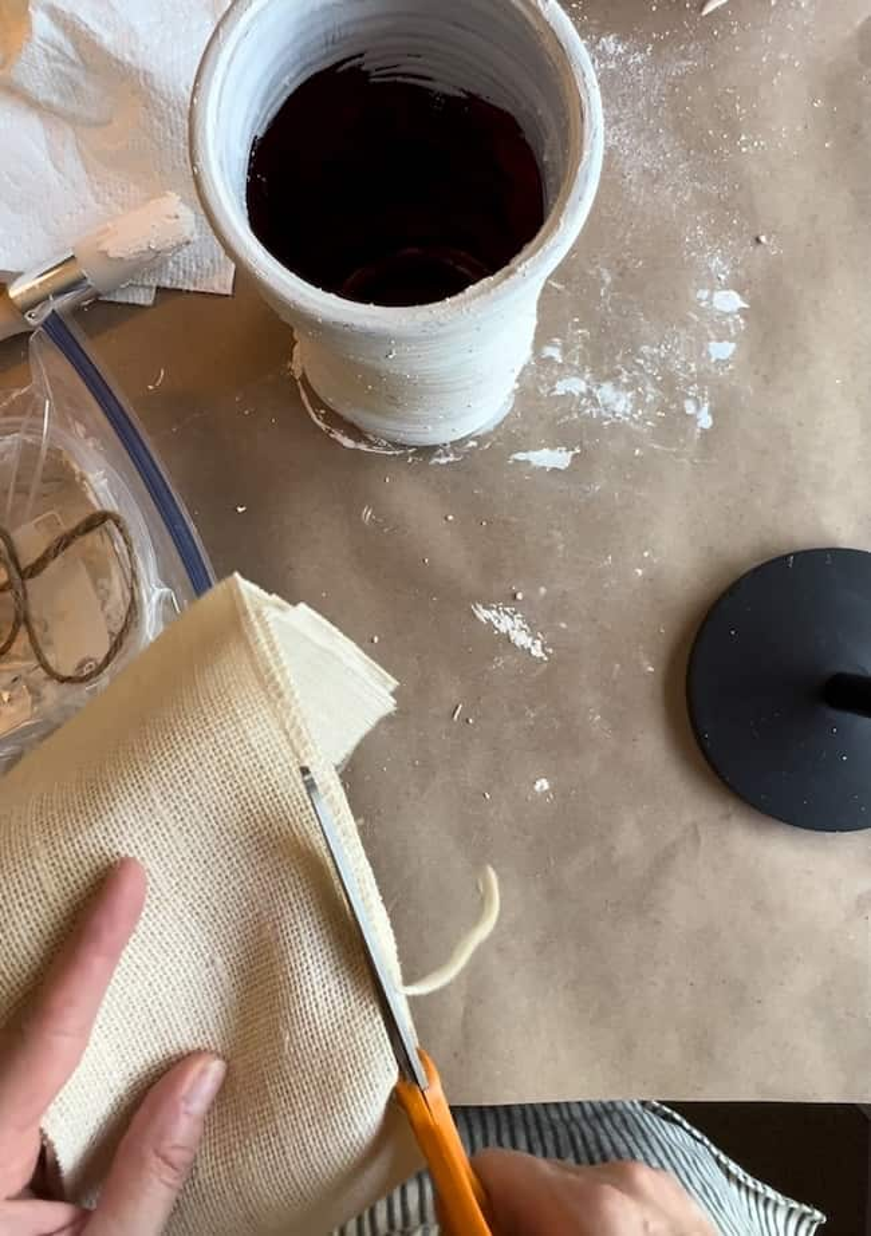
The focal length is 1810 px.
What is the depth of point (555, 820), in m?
0.616
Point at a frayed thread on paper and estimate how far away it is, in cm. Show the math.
Pixel: (465, 942)
Endpoints: (426, 995), (497, 877)
Apparent span = √((497 - 426)² + (995 - 877)²) = 138 px
Physical span ≈ 4.1 cm
Depth = focal length · physical span / apparent span = 1810 · 4.1 / 138 = 53.8 cm
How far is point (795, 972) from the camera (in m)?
0.613
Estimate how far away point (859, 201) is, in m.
0.653
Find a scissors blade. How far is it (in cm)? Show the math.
Pixel: (370, 942)
Endpoints: (306, 767), (421, 1089)
Apparent span = √((421 - 306)² + (1089 - 767)²) = 342 px
Physical span ≈ 9.6 cm
Depth = focal length · physical span / apparent span = 1810 · 9.6 / 342 = 50.8 cm
